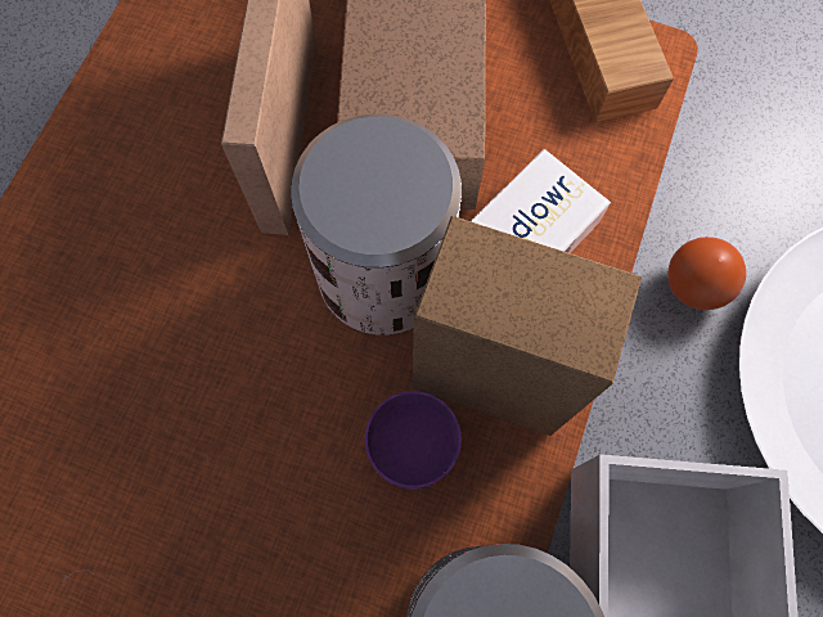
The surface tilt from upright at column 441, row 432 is 90°.
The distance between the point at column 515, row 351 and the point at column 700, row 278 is 6.3 inches.
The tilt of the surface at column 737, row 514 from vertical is 0°.
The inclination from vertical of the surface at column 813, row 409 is 90°.
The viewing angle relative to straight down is 18°.
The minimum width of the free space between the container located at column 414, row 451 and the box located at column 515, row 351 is 0.2 inches.
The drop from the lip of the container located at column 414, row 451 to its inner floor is 0.8 inches.
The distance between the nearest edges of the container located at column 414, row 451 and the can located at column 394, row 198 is 1.5 inches.
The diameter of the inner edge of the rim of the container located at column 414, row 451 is 1.8 inches.
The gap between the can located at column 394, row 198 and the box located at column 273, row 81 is 0.9 inches.
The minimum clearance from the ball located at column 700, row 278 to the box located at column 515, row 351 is 2.5 inches.
